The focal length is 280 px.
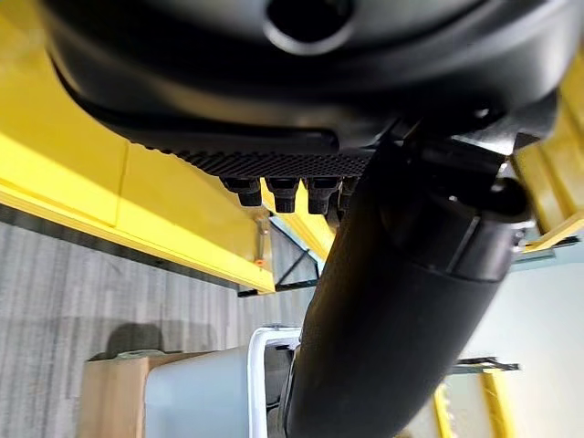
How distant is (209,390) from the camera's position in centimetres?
51.9

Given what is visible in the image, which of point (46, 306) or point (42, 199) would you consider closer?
point (42, 199)

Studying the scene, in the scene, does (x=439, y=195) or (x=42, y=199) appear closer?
(x=439, y=195)

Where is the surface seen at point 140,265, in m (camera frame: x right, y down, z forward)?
(-0.512, 0.106, 0.859)

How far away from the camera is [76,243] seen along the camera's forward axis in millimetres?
691

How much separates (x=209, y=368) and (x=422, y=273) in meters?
0.587

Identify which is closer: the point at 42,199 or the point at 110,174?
the point at 42,199

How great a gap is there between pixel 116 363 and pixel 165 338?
292 mm

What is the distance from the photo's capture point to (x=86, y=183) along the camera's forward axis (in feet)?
1.723

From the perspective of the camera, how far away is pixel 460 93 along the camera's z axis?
0.046 meters

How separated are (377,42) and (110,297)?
913 mm

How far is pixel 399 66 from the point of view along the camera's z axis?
4.4cm

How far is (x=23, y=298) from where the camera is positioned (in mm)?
565

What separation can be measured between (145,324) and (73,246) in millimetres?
301

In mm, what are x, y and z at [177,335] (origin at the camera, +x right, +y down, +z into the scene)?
(-439, 354, 945)

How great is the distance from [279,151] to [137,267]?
0.943 meters

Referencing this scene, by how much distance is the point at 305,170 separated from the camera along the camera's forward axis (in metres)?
0.082

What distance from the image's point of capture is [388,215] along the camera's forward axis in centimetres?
4.5

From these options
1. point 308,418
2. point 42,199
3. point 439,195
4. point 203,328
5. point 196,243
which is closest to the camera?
point 439,195

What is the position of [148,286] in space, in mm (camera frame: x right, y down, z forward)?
(-496, 173, 870)

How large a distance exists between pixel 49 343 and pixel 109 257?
0.799 ft

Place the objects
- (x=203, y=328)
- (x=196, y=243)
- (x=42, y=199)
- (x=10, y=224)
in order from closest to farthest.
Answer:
(x=42, y=199), (x=10, y=224), (x=196, y=243), (x=203, y=328)

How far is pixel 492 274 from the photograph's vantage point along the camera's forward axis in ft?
0.144
